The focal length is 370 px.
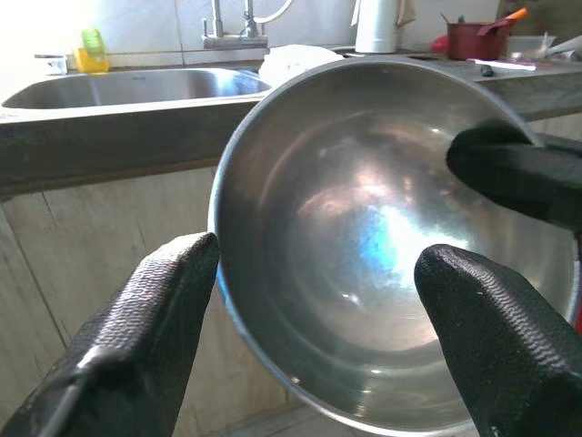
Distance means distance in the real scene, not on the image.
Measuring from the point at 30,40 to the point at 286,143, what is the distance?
1001 mm

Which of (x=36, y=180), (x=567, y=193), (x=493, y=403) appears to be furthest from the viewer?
(x=36, y=180)

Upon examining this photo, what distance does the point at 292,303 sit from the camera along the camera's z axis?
0.160 m

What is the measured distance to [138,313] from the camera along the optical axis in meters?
0.062

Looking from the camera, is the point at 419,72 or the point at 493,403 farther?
the point at 419,72

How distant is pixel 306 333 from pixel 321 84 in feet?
0.335

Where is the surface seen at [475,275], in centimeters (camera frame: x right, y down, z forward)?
(3.8, 1.2, 7.7)

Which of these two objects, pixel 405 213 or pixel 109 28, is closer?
pixel 405 213

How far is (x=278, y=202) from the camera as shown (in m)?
0.168

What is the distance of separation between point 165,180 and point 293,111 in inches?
17.45

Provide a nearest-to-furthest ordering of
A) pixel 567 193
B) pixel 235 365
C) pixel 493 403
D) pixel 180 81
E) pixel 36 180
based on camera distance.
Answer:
pixel 493 403 → pixel 567 193 → pixel 36 180 → pixel 235 365 → pixel 180 81

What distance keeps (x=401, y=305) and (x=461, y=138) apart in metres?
0.077

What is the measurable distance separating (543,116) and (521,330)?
0.974 meters

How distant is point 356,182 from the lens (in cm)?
17.7

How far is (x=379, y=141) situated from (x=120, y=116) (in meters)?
0.415

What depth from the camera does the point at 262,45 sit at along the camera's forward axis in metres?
0.960

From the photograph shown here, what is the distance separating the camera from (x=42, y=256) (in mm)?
540

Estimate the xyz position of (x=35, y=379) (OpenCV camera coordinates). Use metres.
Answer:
(-0.448, 0.279, 0.636)

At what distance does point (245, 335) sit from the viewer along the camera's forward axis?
12.7 cm

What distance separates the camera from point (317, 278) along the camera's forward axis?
0.550 feet

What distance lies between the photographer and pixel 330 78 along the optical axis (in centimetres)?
14.5

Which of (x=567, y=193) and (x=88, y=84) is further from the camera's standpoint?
(x=88, y=84)

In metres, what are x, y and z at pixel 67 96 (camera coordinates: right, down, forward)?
(-0.515, -0.275, 0.831)
